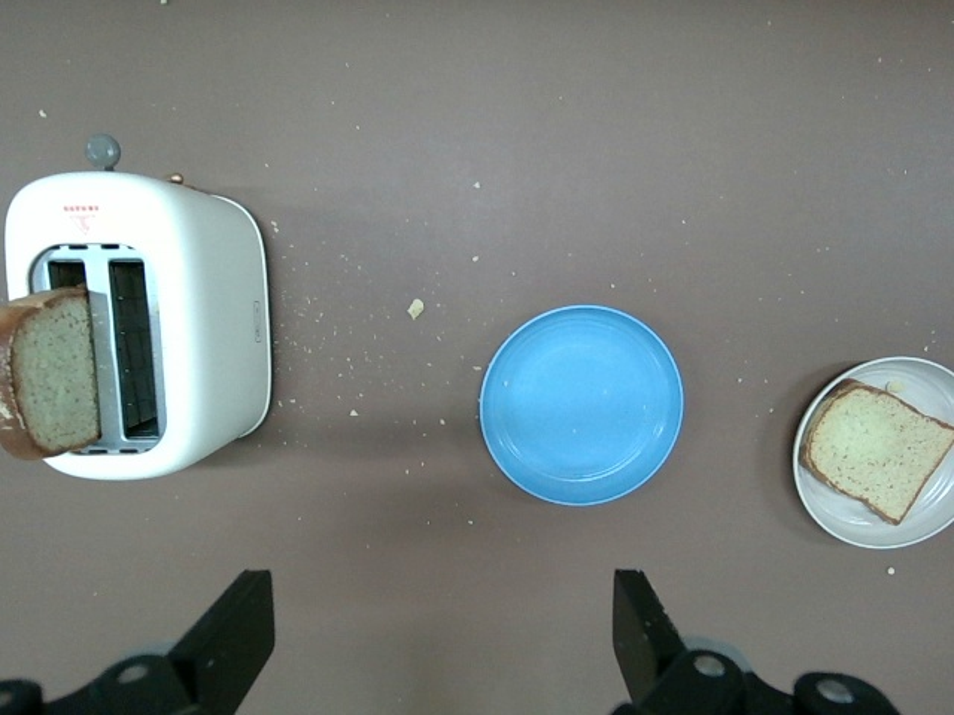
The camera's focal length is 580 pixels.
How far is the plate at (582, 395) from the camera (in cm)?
57.1
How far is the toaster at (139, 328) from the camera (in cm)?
41.2
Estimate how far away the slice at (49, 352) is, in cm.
38.0
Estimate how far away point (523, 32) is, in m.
0.535
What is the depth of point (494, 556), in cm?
60.4
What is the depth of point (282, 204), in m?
0.551
